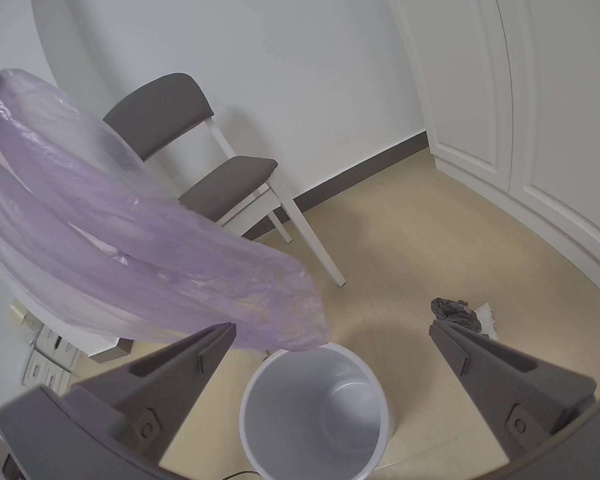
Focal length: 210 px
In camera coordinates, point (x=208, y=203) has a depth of 39.9 centimeters.
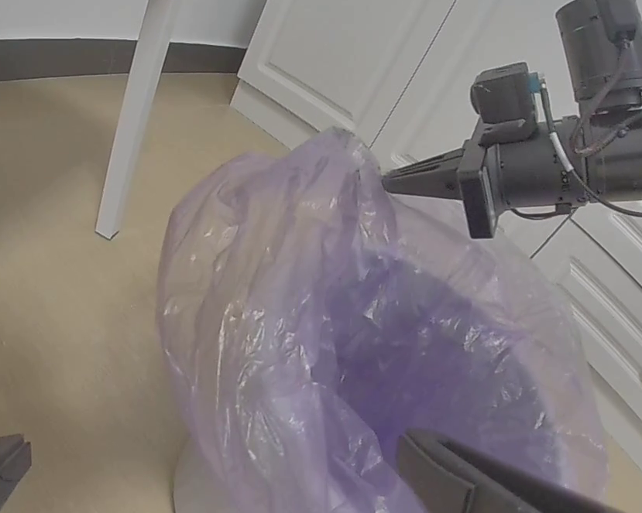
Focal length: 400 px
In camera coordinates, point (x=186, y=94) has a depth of 96.1 centimeters.
